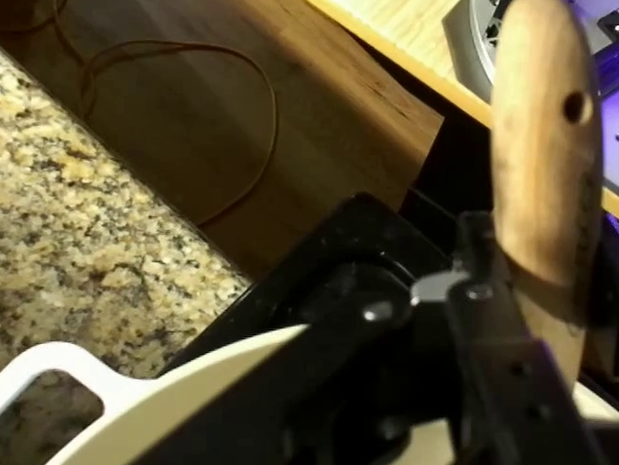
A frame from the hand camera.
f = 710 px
Could you estimate how far the point at (x=11, y=174) is from the camera in centimeters?
43.1 centimetres
How far is the point at (x=608, y=267) from the point at (x=156, y=81) in centimeters?
140.5 centimetres
Any plank floor in view?
yes
